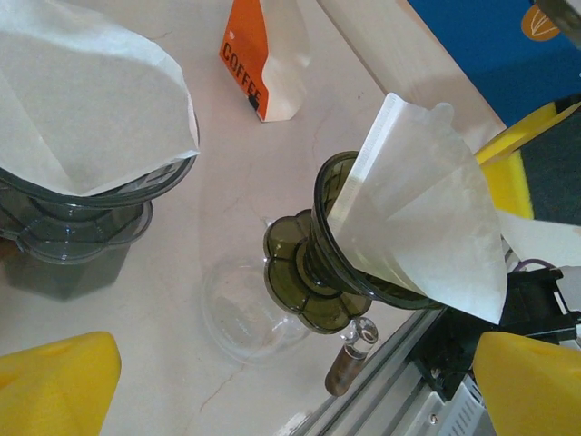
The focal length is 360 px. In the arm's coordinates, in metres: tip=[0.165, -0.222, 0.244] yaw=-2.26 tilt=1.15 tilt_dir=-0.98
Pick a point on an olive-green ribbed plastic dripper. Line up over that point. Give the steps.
Olive-green ribbed plastic dripper: at (318, 263)
Spot straight below the gripper: (130, 425)
Error right in the picture ≈ 0.067 m
Error up in the picture ≈ 0.081 m
Picture right, in the arm's axes = (cos(yaw), sin(yaw)) = (cos(-2.26), sin(-2.26)) = (-0.636, -0.772)
Picture up, in the arm's axes = (-sin(yaw), cos(yaw)) = (0.772, -0.636)
Move = error right × picture right + error up × picture up = 0.067 × (-0.636, -0.772) + 0.081 × (0.772, -0.636) = (0.020, -0.103) m
Target = tip + move = (0.165, -0.222) + (0.020, -0.103) = (0.185, -0.325) m
Length of the move = √(0.020² + (-0.103)²) = 0.105 m
Lined up already (within 0.02 m)? 0.105 ≥ 0.02, so no
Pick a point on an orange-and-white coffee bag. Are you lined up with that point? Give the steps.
Orange-and-white coffee bag: at (263, 64)
Spot straight below the gripper: (130, 425)
Error right in the picture ≈ 0.049 m
Error up in the picture ≈ 0.380 m
Picture right, in the arm's axes = (cos(yaw), sin(yaw)) = (cos(-2.26), sin(-2.26)) = (-0.636, -0.772)
Picture up, in the arm's axes = (-sin(yaw), cos(yaw)) = (0.772, -0.636)
Move = error right × picture right + error up × picture up = 0.049 × (-0.636, -0.772) + 0.380 × (0.772, -0.636) = (0.262, -0.280) m
Target = tip + move = (0.165, -0.222) + (0.262, -0.280) = (0.427, -0.502) m
Length of the move = √(0.262² + (-0.280)²) = 0.383 m
Lined up (within 0.02 m)? 0.383 ≥ 0.02, so no
